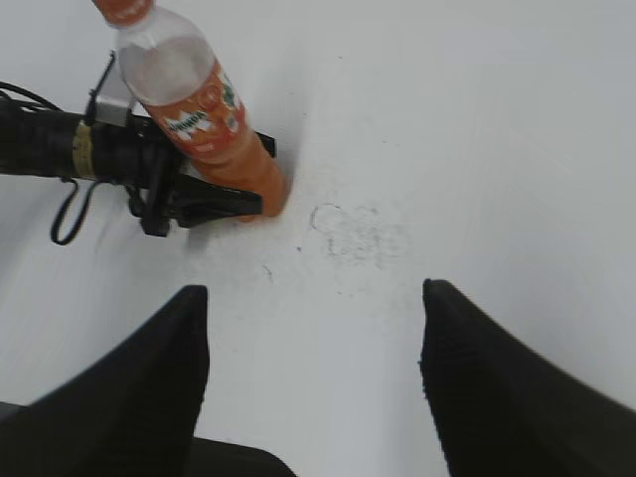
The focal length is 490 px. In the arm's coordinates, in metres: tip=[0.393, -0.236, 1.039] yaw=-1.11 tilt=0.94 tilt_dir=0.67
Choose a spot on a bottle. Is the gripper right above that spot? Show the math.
Bottle: pixel (171, 69)
Spot straight below the gripper: (411, 421)
Error right in the image ≈ -0.109 m
Error up in the image ≈ 0.187 m
Image right, in the arm's axes = (cos(yaw), sin(yaw)) = (cos(-1.11), sin(-1.11)) = (0.445, -0.896)
Image up, in the arm's axes = (-sin(yaw), cos(yaw)) = (0.896, 0.445)
Move = error right * image right + error up * image up = -0.109 * (0.445, -0.896) + 0.187 * (0.896, 0.445) = (0.119, 0.181) m
New position = tip + move = (0.393, -0.236) + (0.119, 0.181) = (0.512, -0.055) m
Distance to move = sqrt(0.119^2 + 0.181^2) = 0.217 m
Lined up (within 0.02 m)? 0.217 >= 0.02, so no
